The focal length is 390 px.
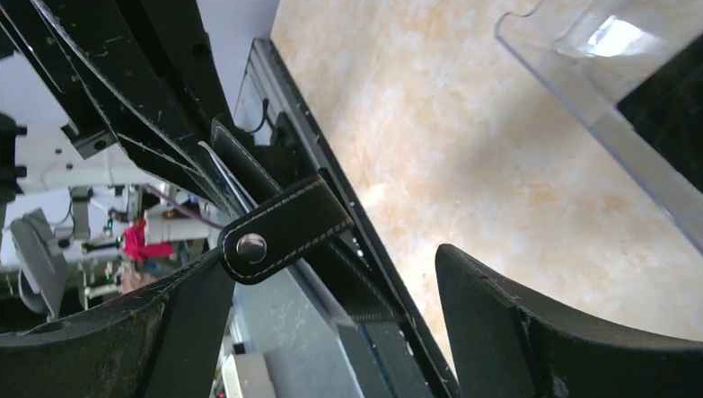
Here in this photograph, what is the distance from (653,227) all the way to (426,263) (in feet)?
0.640

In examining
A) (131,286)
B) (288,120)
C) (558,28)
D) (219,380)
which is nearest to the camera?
(558,28)

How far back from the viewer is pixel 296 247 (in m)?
0.130

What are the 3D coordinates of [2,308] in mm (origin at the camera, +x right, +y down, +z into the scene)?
(-3664, 1149, 3969)

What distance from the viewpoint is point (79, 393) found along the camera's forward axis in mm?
59

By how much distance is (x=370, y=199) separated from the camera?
461 mm

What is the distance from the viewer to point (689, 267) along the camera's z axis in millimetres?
214

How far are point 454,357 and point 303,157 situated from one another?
18.82 inches

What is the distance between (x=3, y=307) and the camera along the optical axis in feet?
13.042

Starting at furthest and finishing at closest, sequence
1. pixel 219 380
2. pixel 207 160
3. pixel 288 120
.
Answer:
pixel 219 380
pixel 288 120
pixel 207 160

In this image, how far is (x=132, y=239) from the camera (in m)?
2.766

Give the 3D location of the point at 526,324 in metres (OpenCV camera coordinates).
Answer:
(0.036, 0.026, 0.079)

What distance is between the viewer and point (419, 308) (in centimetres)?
39.7

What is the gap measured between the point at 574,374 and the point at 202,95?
0.157 m

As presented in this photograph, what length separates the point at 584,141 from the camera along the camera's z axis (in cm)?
25.8

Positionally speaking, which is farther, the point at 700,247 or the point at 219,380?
the point at 219,380

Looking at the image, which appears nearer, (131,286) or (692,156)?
(692,156)

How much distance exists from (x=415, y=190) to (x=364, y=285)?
255mm

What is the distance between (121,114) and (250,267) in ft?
0.337

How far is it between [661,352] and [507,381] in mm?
47

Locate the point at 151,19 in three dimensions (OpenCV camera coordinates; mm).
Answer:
(-75, -67, 142)

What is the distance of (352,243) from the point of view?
49.4 centimetres
